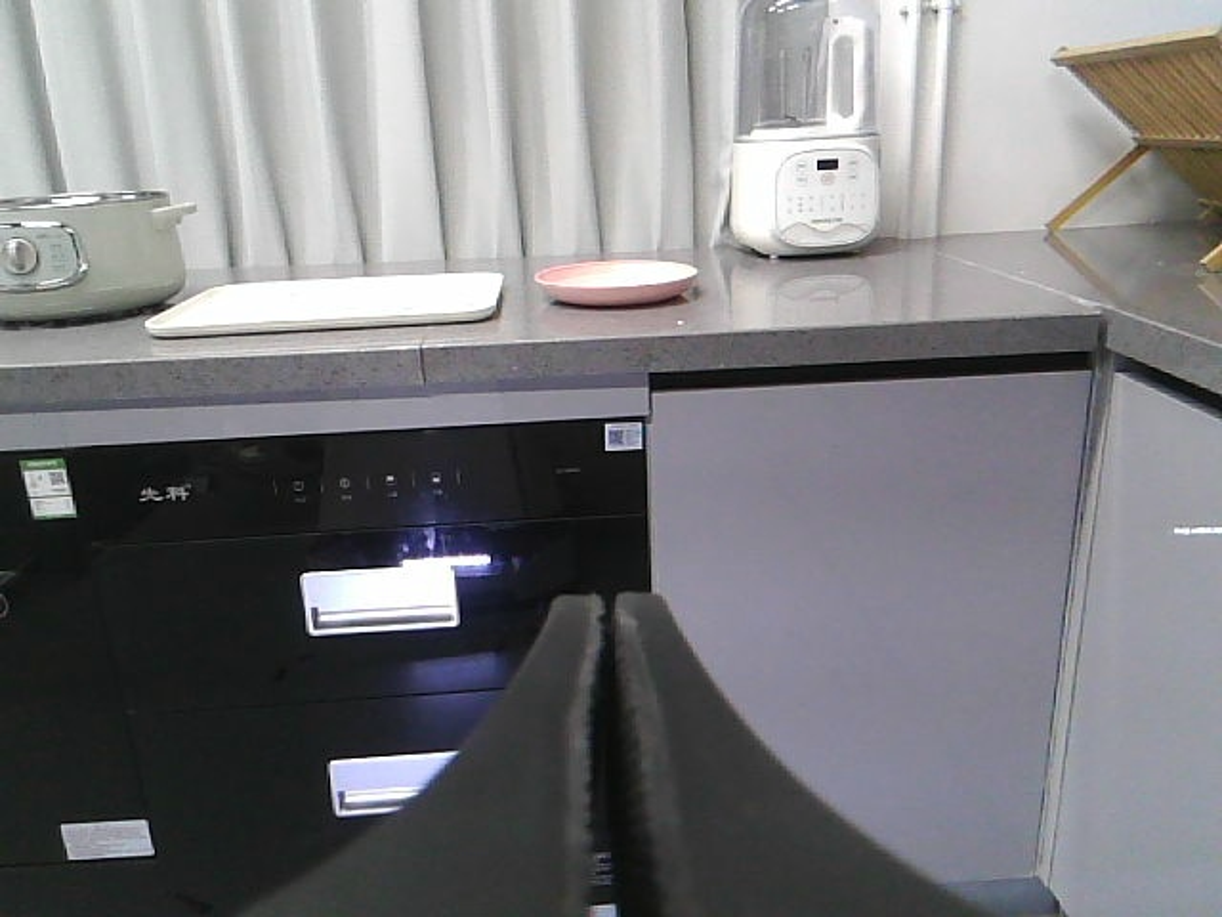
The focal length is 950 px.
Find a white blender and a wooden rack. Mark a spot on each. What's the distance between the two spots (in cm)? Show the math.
White blender: at (804, 172), depth ~ 130.6 cm
Wooden rack: at (1159, 85), depth ~ 124.6 cm
Difference in the image plane ~ 46.1 cm
Depth difference = 130.6 - 124.6 = 6.0 cm
Straight-line distance = sqrt(difference in the image plane**2 + depth difference**2) = sqrt(46.1**2 + 6.0**2) = 46.5 cm
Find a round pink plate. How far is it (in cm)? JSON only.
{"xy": [638, 287], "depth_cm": 109.5}
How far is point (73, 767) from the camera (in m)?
1.080
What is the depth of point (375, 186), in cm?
151.2
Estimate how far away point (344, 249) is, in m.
1.525
